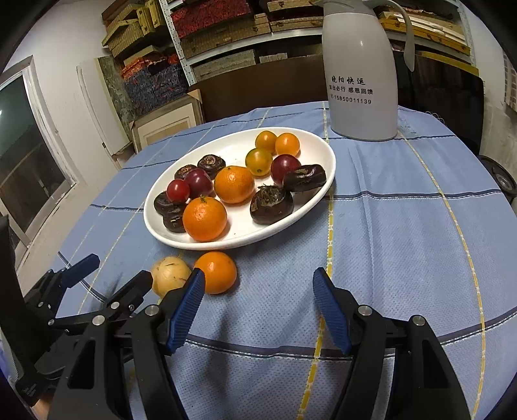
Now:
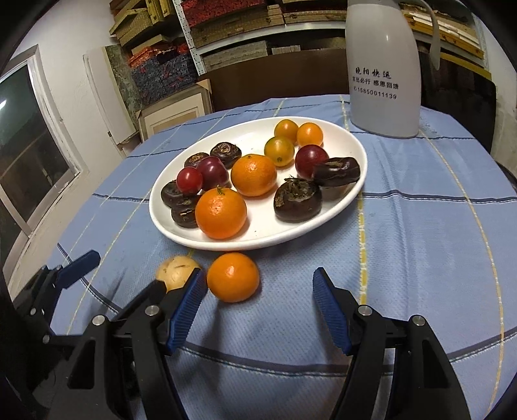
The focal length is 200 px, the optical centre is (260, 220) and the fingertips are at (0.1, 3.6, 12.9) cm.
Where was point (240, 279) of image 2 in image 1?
[219, 273]
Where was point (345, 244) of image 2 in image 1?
[314, 242]
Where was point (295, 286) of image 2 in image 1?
[268, 280]
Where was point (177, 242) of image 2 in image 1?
[169, 244]
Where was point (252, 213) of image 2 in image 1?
[232, 218]
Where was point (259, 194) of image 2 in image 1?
[239, 201]
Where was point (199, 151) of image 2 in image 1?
[188, 163]
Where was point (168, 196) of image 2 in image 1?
[160, 205]
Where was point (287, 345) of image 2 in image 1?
[261, 331]
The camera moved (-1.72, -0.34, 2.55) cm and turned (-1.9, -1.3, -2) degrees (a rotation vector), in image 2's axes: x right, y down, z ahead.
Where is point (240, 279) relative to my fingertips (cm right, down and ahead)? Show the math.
Match in image 1: (219, 273)
Lens distortion: small
Corrected for the turn = (219, 273) rotated by (1.9, 1.3, 2) degrees = (222, 264)
Parallax in x = 222 − 240 = -18 px
Pixels from centre = 222 − 260 = -38 px
Depth = (focal length × move right − pixels from centre × move ahead) / parallax = (200 × (-1.72) − (-38) × 2.55) / (-18) = (-344 − (-96.9)) / (-18) = -247.1 / (-18) = 13.7 cm
Right of the camera ≈ -1.4 cm
Down from the camera ≈ 4.2 cm
Offset = (right, down, depth) − fingertips = (-1.4, 4.2, 13.7) − (0.1, 3.6, 12.9) = (-1.5, 0.6, 0.8) cm
Between the fingers? maybe
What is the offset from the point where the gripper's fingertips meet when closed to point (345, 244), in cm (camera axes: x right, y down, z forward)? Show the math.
Match in image 1: (314, 242)
Lens distortion: too large to triangulate
Depth by eye ≈ 15.6 cm
Right of the camera ≈ 7.2 cm
Down from the camera ≈ 2.1 cm
Offset = (right, down, depth) − fingertips = (7.2, 2.1, 15.6) − (0.1, 3.6, 12.9) = (7.1, -1.5, 2.7) cm
Between the fingers? no
